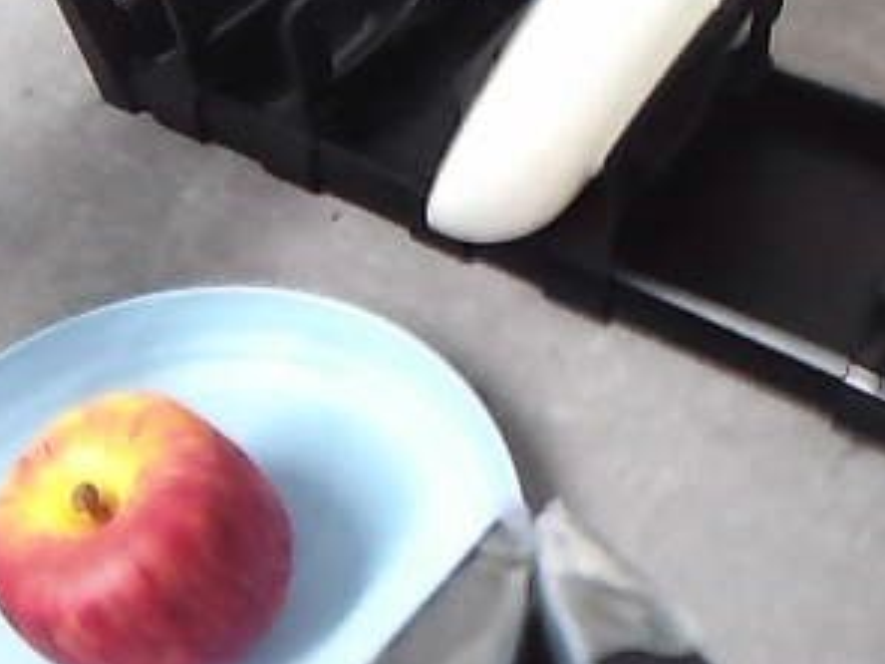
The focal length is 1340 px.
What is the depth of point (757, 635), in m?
0.361
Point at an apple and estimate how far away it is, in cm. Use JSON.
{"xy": [136, 539], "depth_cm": 31.4}
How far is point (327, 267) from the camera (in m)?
0.455
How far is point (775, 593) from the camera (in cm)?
36.7
